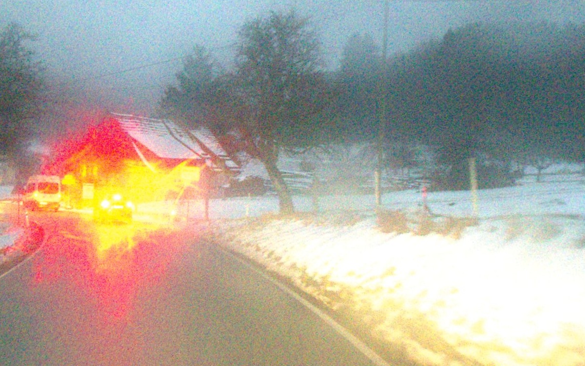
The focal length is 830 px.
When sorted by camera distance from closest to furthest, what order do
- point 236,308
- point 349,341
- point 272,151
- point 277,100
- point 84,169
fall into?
1. point 349,341
2. point 236,308
3. point 277,100
4. point 272,151
5. point 84,169

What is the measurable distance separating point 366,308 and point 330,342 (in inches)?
74.3

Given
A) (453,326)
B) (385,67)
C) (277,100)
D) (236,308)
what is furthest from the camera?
(385,67)

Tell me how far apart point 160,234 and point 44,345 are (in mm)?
31965

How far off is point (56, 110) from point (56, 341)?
37.0 m

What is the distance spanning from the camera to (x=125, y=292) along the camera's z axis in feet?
45.4

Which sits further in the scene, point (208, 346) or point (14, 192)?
point (14, 192)

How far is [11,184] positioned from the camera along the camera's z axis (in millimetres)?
43097

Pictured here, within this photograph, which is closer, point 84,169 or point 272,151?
point 272,151

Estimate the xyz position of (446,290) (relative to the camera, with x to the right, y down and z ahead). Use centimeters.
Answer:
(178, 119, 967)

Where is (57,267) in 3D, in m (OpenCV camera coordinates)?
(-5.53, 1.91, 19.31)

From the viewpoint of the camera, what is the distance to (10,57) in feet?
137

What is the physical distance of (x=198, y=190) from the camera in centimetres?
4064

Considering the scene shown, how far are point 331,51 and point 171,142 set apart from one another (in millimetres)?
13164

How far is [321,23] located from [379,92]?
33.7ft

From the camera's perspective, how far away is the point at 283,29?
95.3ft

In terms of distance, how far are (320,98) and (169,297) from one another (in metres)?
16.0

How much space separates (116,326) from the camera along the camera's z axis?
10107 mm

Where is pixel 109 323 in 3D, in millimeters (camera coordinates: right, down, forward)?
(-2284, 1669, 10278)

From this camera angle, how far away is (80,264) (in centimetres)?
1972

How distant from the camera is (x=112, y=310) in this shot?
11401 millimetres

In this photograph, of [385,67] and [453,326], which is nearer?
[453,326]

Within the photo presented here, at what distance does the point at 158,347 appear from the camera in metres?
8.59
